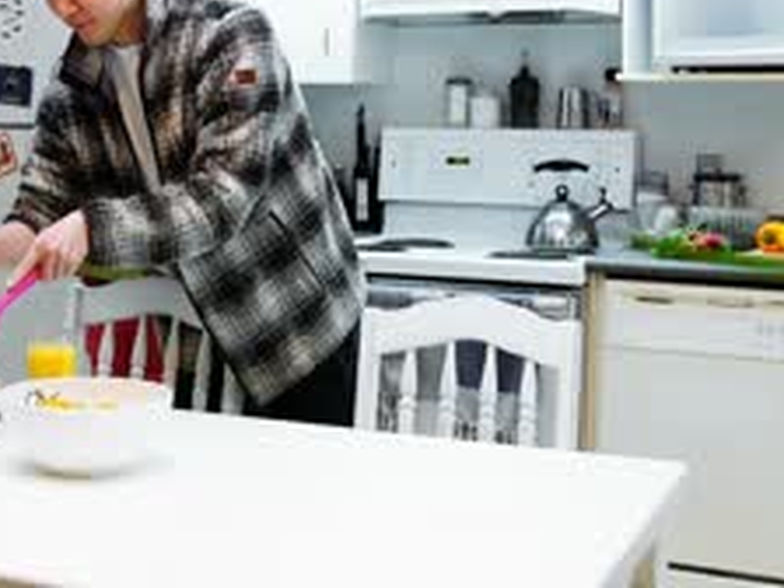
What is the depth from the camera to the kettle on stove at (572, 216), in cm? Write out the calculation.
Opposite edges: (569, 158), (569, 255)
Actual size across the line of sight: about 25.0 cm
Size in the image = 255 - 158 = 97 px
Focal length: about 1460 px
Depth = focal length * actual size / size in the image = 1460 * 25.0 / 97 = 376.3 cm
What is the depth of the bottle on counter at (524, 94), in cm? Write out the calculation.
Opposite edges: (525, 52), (523, 128)
Actual size across the line of sight: about 21.2 cm
Size in the image = sqrt((525 - 523)^2 + (128 - 52)^2) = 76 px
Depth = focal length * actual size / size in the image = 1460 * 21.2 / 76 = 407.3 cm
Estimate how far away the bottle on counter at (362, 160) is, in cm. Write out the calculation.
Opposite edges: (362, 103), (366, 231)
Actual size across the line of sight: about 37.8 cm
Size in the image = sqrt((366 - 362)^2 + (231 - 103)^2) = 128 px
Depth = focal length * actual size / size in the image = 1460 * 37.8 / 128 = 431.2 cm
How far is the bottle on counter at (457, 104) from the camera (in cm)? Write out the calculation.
Opposite edges: (459, 75), (458, 127)
Actual size across the line of sight: about 14.9 cm
Size in the image = sqrt((459 - 458)^2 + (127 - 75)^2) = 52 px
Depth = focal length * actual size / size in the image = 1460 * 14.9 / 52 = 418.3 cm
